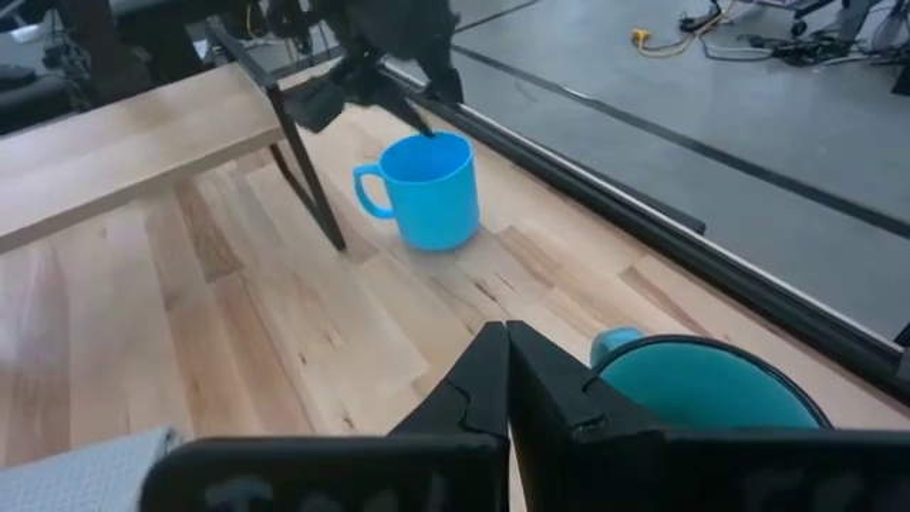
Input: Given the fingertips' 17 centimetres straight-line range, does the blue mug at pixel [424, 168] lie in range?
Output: no
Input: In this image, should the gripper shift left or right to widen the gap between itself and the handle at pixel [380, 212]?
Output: right
